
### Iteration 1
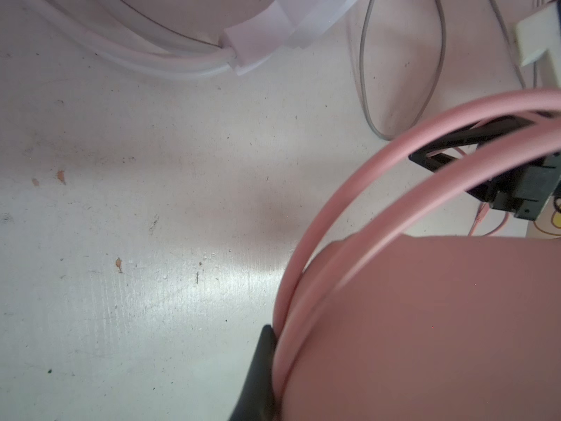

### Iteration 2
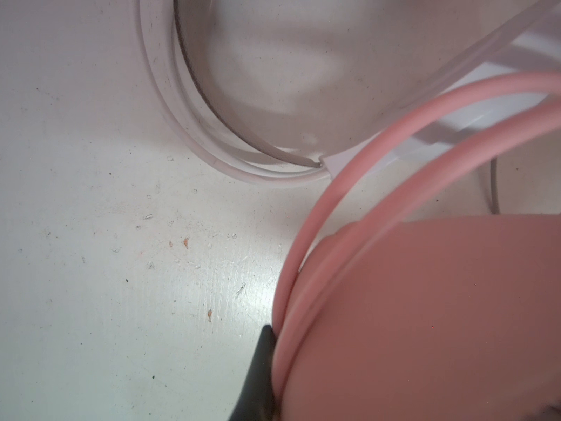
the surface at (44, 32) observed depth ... 162 millimetres
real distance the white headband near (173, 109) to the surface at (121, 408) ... 257 millimetres
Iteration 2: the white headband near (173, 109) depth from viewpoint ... 176 millimetres
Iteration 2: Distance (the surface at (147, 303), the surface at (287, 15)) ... 241 millimetres
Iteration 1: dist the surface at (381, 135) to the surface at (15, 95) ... 296 millimetres
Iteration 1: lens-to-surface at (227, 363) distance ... 227 millimetres
